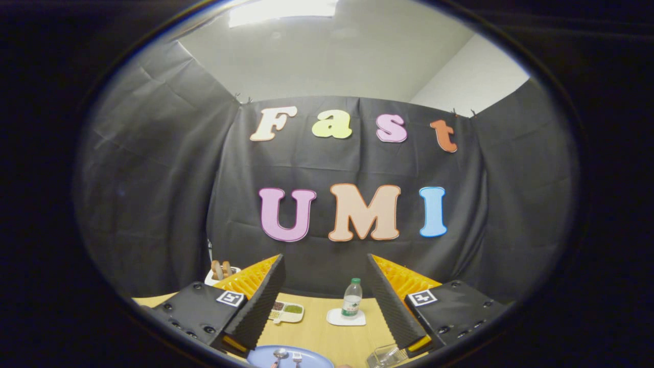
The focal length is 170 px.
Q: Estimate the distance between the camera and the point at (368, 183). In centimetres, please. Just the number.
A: 82.6
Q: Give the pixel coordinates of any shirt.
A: not in the image
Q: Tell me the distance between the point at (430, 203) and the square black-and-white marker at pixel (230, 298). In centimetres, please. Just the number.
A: 90.2
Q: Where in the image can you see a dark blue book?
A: no dark blue book visible
